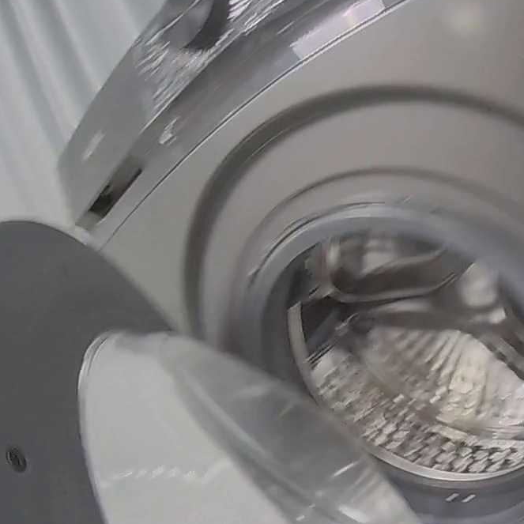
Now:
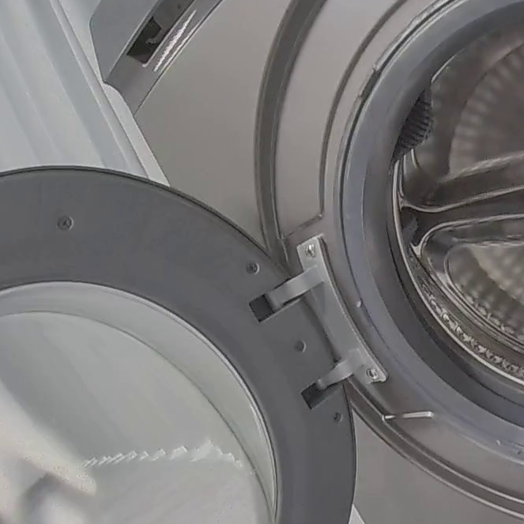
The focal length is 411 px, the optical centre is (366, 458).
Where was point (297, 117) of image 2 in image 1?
[213, 285]
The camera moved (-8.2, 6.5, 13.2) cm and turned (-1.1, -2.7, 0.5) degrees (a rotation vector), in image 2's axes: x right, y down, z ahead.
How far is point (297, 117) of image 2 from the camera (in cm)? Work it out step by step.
Same point in image 1: (213, 285)
Lens distortion: too large to triangulate
Estimated depth ≈ 23.1 cm
